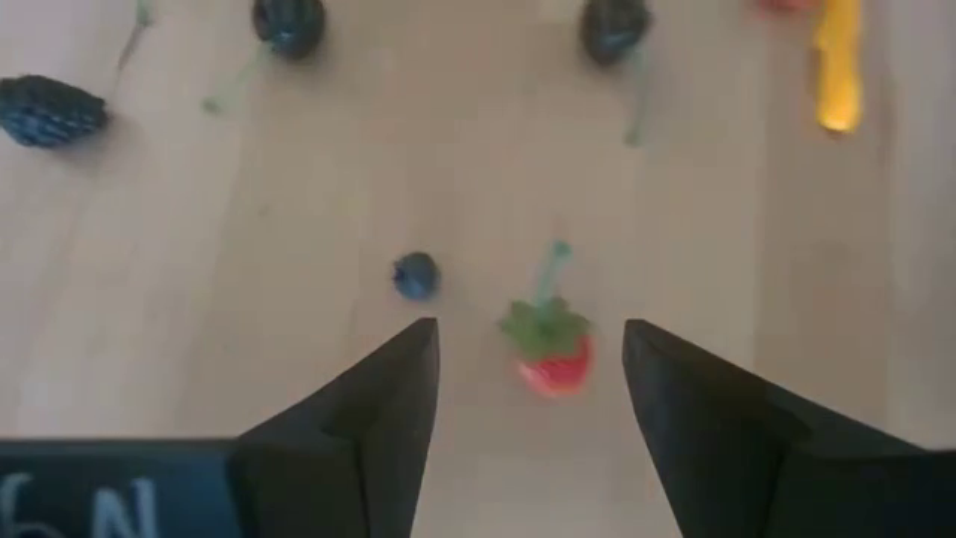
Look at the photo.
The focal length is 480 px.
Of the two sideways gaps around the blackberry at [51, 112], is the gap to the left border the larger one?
no
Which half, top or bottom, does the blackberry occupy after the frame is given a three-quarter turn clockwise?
bottom
